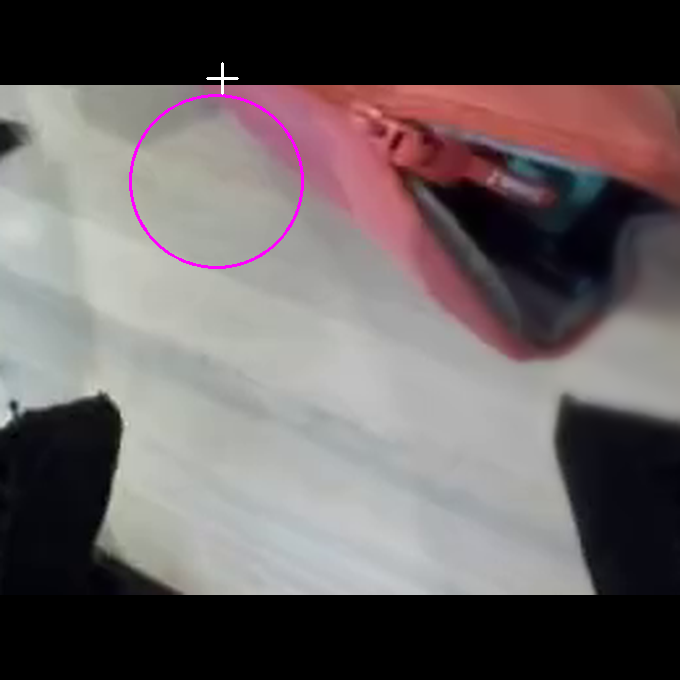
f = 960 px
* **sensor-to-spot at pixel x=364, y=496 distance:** 45 centimeters
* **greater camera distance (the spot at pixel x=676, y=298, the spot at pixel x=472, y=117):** The spot at pixel x=676, y=298
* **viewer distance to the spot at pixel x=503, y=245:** 33 centimeters
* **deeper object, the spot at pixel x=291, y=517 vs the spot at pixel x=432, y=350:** The spot at pixel x=291, y=517
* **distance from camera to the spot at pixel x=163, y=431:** 51 centimeters
